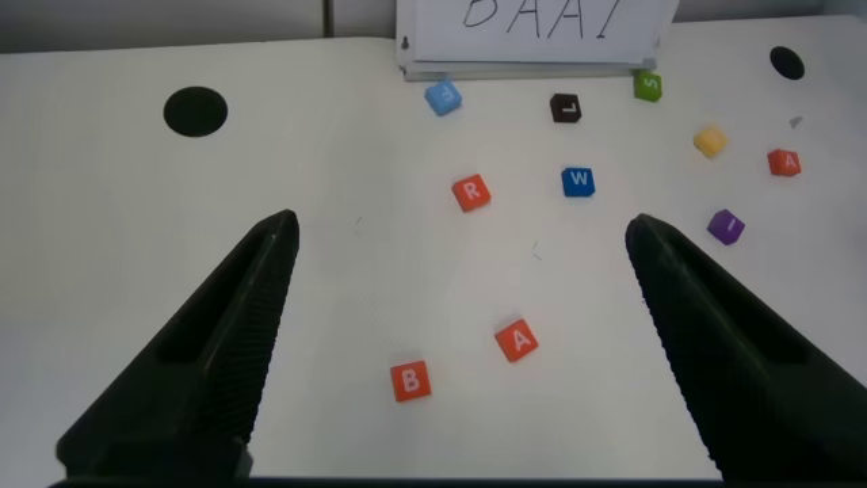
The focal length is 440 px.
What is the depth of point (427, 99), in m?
0.484
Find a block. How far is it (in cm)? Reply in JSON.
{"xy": [516, 339], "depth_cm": 40.8}
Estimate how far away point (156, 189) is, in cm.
40.1
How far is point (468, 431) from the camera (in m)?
0.387
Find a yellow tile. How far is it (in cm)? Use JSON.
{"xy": [711, 141], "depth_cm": 53.8}
